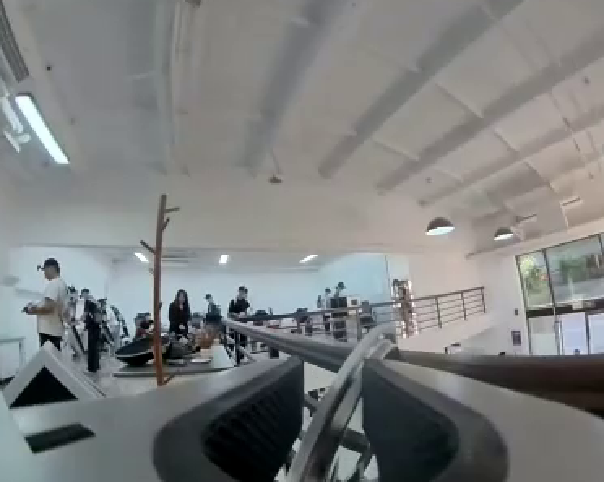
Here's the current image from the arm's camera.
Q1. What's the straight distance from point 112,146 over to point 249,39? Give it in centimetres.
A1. Approximately 261.2 centimetres.

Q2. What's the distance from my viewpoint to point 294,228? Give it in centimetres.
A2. Roughly 459.7 centimetres.

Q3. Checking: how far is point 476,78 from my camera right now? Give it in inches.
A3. Roughly 98.4 inches.

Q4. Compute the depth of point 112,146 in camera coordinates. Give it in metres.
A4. I'd estimate 3.183 metres.

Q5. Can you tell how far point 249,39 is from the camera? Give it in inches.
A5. Depth: 83.5 inches.

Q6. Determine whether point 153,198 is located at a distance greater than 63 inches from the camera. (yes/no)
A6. Yes.

